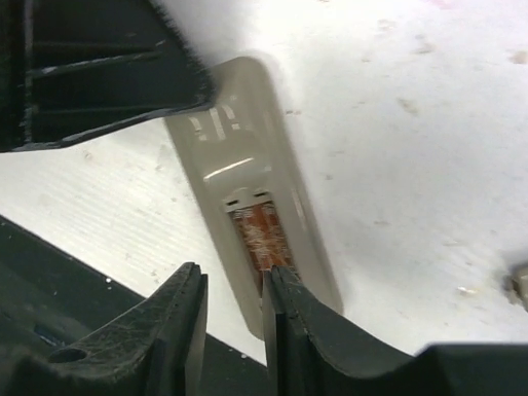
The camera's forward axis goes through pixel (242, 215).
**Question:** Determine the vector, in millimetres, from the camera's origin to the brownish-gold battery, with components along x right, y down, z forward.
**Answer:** (6, 1, 200)

